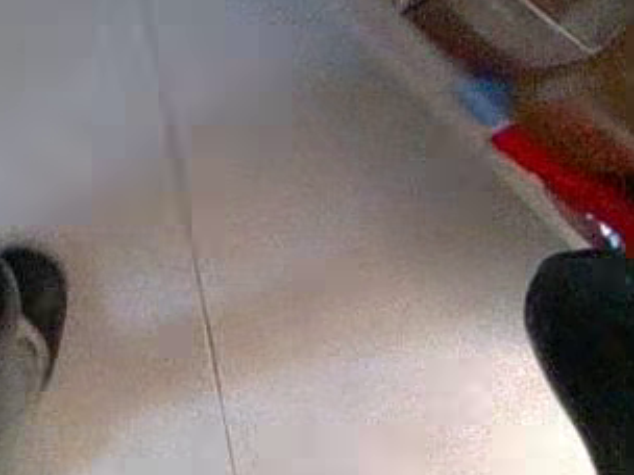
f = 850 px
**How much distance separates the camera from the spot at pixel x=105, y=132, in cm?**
Depth: 61.5 cm.

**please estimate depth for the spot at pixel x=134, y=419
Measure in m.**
Around 0.636 m.

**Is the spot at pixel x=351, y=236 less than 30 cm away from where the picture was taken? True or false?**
false

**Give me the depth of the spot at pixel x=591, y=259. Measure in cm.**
About 9.6 cm.

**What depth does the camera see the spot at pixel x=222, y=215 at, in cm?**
Somewhere near 63.2 cm.

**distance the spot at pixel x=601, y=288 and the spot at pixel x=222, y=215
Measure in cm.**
Roughly 55.1 cm.

